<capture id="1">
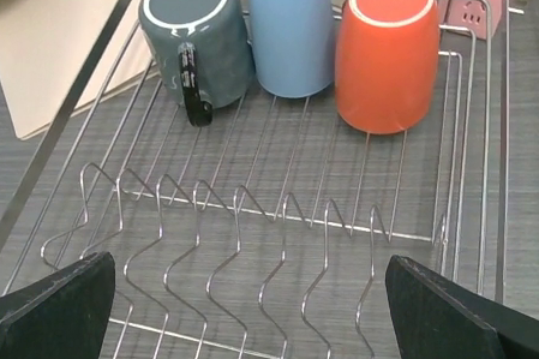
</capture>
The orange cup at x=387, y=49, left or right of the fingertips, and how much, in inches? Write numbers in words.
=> right four inches
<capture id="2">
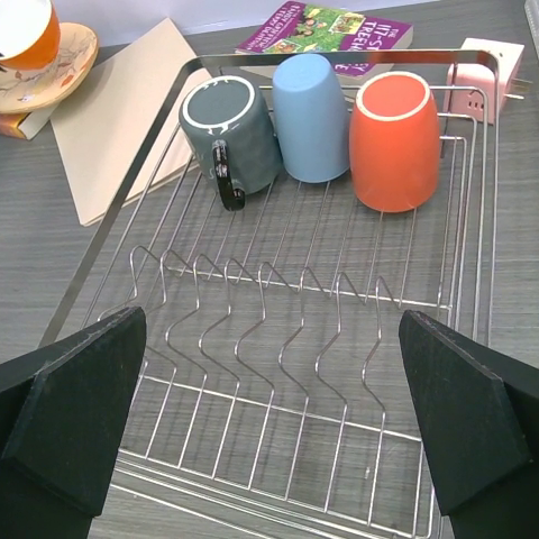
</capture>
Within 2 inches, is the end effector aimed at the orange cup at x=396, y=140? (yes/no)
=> no
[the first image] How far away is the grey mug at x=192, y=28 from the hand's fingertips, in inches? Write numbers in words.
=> eleven inches
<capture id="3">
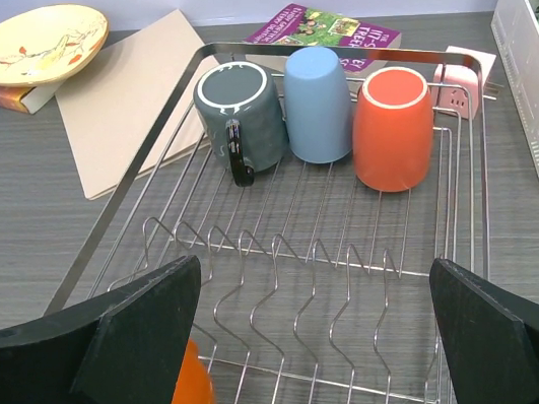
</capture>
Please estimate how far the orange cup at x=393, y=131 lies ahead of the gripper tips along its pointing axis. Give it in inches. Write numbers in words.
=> eight inches
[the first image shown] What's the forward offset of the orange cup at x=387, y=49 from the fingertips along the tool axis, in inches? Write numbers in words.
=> eight inches
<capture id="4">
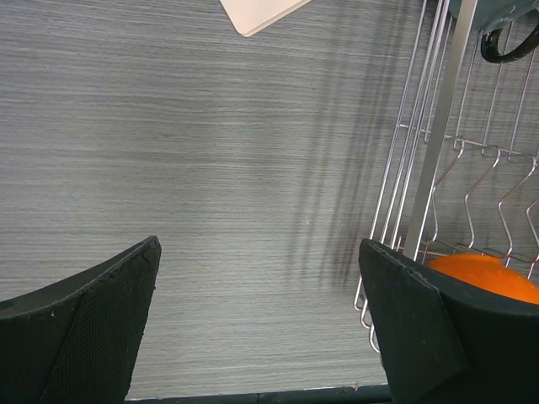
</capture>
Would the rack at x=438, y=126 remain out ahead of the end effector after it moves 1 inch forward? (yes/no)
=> yes
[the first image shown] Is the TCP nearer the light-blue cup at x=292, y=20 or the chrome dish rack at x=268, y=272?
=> the chrome dish rack
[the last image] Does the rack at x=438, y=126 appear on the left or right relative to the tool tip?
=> right
